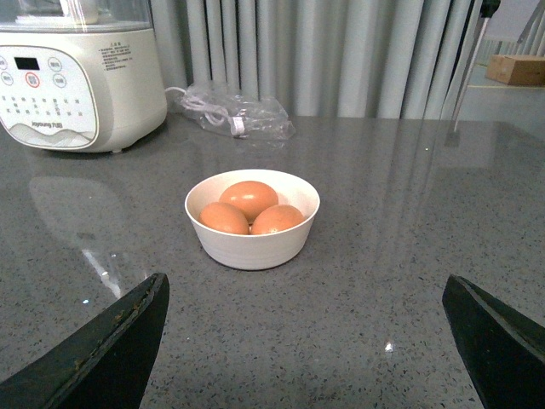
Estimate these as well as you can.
Side offset from my fingertips to the brown egg at column 218, row 216?
left: 5.4 cm

Fingertips to the white bowl at column 261, row 251, what's the distance?
17.3 cm

Along the approach vector, what's the offset from the TCP to the brown egg at column 218, row 216?
16.8 cm

